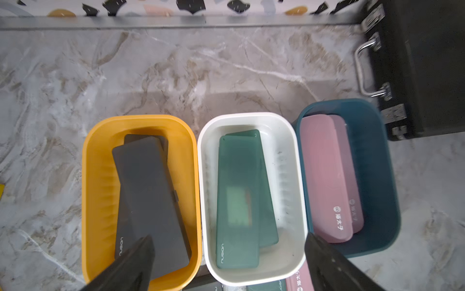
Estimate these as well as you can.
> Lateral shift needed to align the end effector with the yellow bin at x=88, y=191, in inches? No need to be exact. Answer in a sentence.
To be in line with the yellow bin at x=88, y=191, the fingertips should slide 8 in to the left.
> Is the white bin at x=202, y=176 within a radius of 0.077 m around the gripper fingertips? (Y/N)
N
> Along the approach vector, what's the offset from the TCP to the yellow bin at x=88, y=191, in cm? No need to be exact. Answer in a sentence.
The yellow bin at x=88, y=191 lies ahead of the gripper tips, along the gripper axis, by 13 cm.
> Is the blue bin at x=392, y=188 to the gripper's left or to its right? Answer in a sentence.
In the photo, the blue bin at x=392, y=188 is found to the right of the gripper.
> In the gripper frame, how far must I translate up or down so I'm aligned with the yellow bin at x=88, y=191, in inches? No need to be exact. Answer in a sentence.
The TCP, moving up or down in gripper coordinates to center on the yellow bin at x=88, y=191, needs to go 3 in down.
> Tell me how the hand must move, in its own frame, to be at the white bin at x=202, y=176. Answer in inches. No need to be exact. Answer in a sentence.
The TCP reaches the white bin at x=202, y=176 after a tool-frame translation of 2 in to the left, 2 in down and 6 in forward.
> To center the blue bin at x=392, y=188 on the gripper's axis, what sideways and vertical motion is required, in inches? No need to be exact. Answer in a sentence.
To center the blue bin at x=392, y=188 on the tool axis, the gripper moves 11 in to the right and 3 in down.
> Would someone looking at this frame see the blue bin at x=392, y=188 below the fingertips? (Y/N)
N.
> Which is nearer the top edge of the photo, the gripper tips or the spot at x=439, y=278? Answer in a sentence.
The gripper tips are nearer the top of the photo than the spot at x=439, y=278.
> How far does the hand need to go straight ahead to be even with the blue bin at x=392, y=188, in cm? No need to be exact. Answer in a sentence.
Along the gripper's pointing direction, the blue bin at x=392, y=188 lies ahead of the fingertips by 15 cm.
